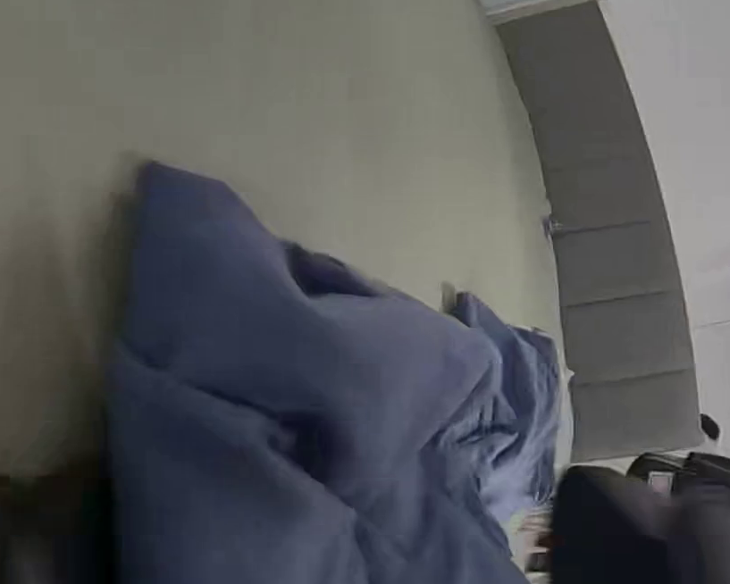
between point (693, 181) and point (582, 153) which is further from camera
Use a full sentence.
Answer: Between point (693, 181) and point (582, 153), the object deeper in the scene is point (693, 181).
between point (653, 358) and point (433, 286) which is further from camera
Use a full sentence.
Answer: Between point (653, 358) and point (433, 286), the object deeper in the scene is point (653, 358).
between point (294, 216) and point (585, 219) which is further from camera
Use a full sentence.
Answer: Between point (294, 216) and point (585, 219), the object deeper in the scene is point (585, 219).
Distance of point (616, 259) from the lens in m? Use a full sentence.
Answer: Looking through the camera, point (616, 259) is about 0.981 m away.
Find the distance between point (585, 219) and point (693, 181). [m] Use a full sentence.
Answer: From point (585, 219) to point (693, 181) it is 2.053 m.
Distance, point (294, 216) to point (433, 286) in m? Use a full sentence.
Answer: Taking depth into account, point (294, 216) and point (433, 286) are 0.154 m apart.
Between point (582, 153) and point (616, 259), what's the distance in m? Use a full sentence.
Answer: The Euclidean distance from point (582, 153) to point (616, 259) measures 0.255 m.
